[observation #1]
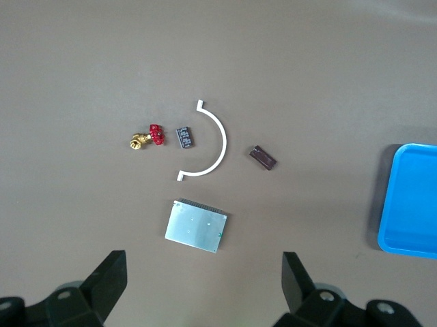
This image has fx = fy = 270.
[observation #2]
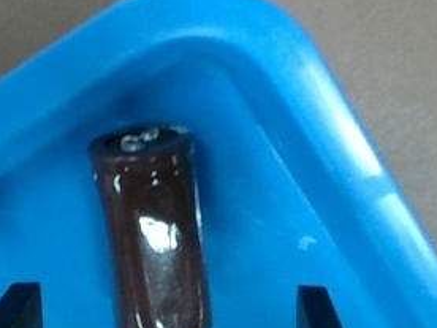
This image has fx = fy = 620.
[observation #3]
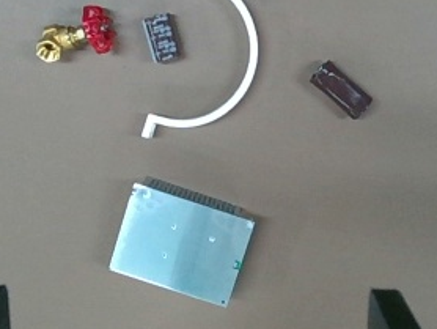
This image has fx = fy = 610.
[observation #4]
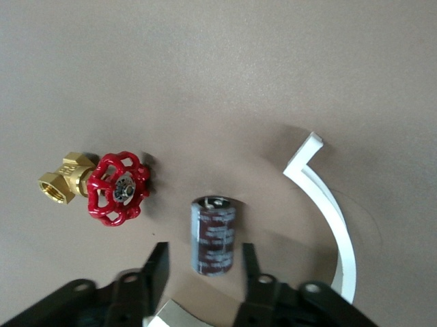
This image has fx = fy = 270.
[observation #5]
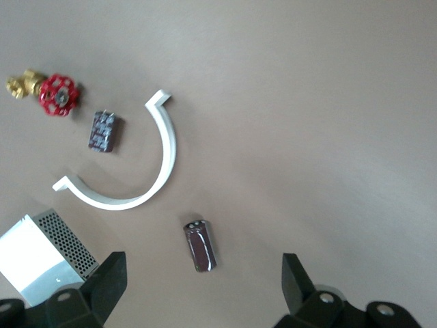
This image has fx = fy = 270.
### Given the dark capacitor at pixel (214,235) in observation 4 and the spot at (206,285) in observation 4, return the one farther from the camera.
The more distant is the spot at (206,285) in observation 4.

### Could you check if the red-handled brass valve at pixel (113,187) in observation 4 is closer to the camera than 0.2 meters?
yes

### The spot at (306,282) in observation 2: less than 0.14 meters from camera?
no

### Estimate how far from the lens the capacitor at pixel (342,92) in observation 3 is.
The capacitor at pixel (342,92) in observation 3 sits about 0.614 meters away.

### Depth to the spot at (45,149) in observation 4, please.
0.226 meters from the camera.

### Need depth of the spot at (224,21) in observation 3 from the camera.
Around 0.625 meters.

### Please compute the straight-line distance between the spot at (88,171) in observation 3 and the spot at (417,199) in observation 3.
They're about 0.355 meters apart.

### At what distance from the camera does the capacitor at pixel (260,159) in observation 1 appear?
0.621 meters.

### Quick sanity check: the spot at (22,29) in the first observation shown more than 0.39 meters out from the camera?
yes

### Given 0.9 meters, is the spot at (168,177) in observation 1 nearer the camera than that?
yes

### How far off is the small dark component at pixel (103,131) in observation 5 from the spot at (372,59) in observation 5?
Close to 0.323 meters.

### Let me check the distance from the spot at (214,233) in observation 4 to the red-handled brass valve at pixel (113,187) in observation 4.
About 0.069 meters.

